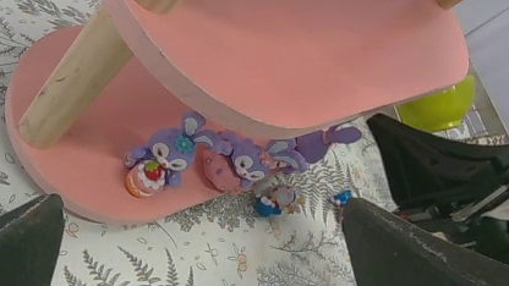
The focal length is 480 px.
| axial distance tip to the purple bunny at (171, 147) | 14.4 cm |
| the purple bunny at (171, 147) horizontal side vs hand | Left |
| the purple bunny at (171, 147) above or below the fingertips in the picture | Above |
